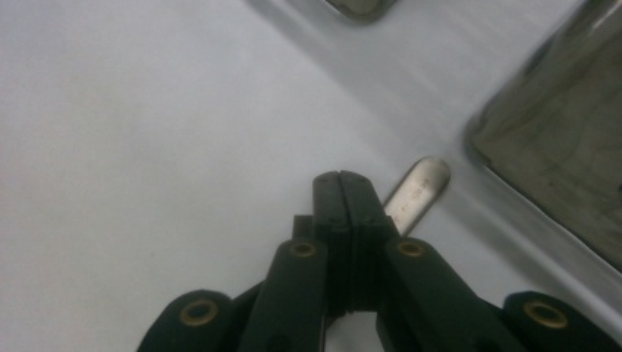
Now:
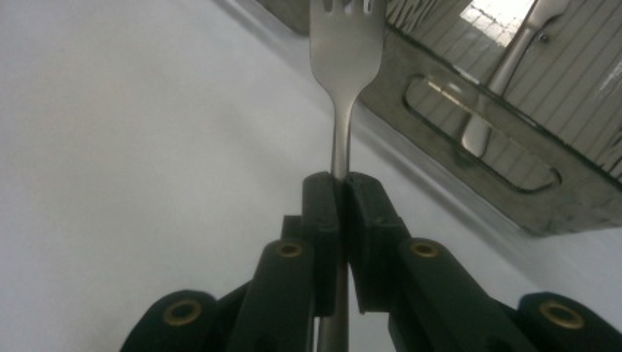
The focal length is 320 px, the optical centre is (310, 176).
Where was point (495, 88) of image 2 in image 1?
out of view
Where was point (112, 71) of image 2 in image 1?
[36, 93]
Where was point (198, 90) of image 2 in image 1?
[175, 127]
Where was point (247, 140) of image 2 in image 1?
[258, 226]
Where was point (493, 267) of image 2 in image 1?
out of view
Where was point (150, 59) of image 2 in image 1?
[97, 71]
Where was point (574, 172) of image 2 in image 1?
out of view
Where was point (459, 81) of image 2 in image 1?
out of view
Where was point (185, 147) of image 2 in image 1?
[151, 236]
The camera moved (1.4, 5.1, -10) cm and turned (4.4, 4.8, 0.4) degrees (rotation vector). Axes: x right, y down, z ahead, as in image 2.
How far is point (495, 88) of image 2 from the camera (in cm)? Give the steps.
Match in image 1: out of view, so can't triangulate
Depth: about 21.7 cm
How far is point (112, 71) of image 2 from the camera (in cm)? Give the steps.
Match in image 1: (36, 93)
Lens distortion: small
Without the rotation = (36, 93) rotated by (-4.4, -4.8, -0.4) degrees = (-9, 115)
Disparity in x = -9 - 112 = -121 px
Pixels from centre = -9 - 310 = -319 px
Depth = (focal length * move right - pixels from centre * move ahead) / disparity = (320 * 1.4 - (-319) * (-10)) / (-121) = (448 - 3190) / (-121) = -2742 / (-121) = 22.7 cm
